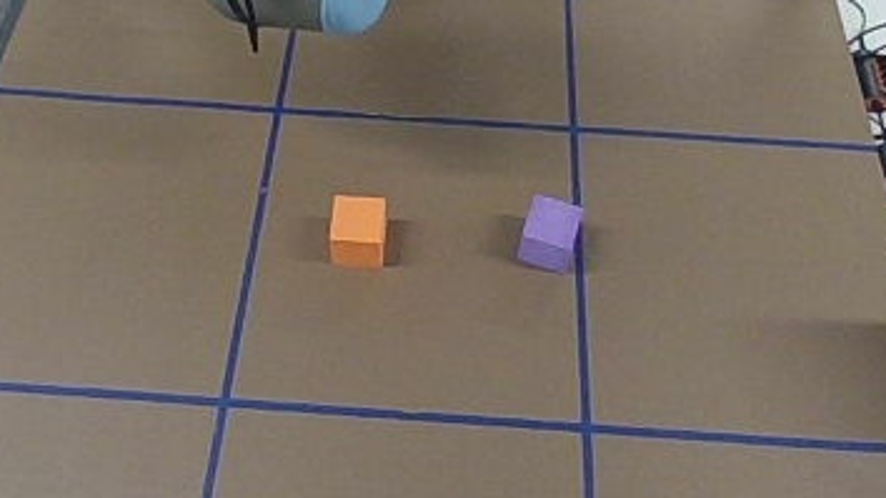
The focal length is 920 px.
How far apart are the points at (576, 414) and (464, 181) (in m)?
0.322
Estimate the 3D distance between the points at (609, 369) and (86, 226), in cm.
65.4
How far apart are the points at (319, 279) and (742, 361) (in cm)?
49.7
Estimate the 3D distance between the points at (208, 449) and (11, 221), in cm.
39.6
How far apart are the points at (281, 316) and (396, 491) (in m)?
0.240
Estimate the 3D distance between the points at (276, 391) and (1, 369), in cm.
31.3
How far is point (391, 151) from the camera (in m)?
1.212
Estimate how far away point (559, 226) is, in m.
1.077
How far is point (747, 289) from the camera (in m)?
1.104
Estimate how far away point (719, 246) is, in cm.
113.6
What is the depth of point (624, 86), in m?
1.277
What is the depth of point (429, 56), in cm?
130.9
